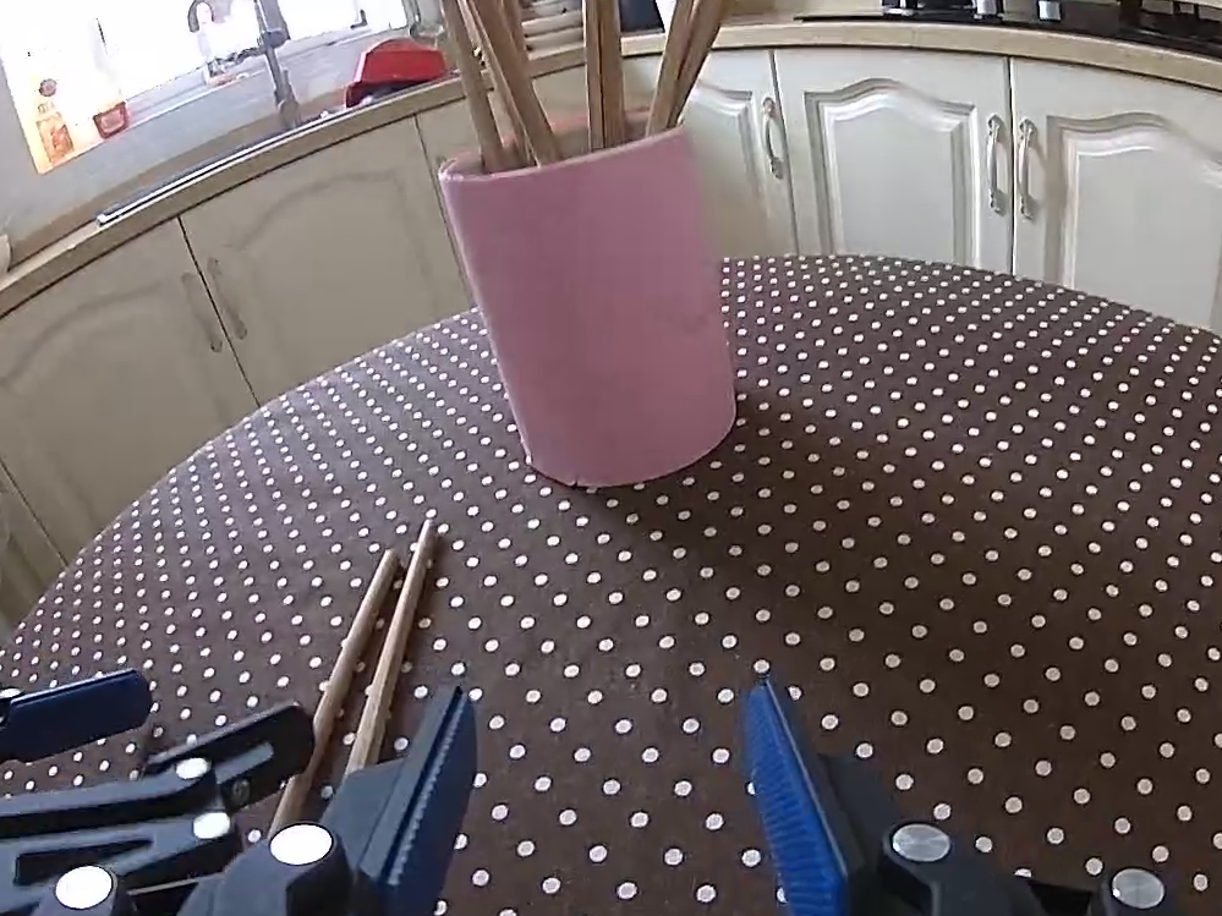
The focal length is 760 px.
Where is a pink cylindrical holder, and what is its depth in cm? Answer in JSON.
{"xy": [590, 256], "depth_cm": 19.8}
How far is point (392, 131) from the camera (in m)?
1.06
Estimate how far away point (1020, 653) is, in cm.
16.2
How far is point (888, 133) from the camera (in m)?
0.93
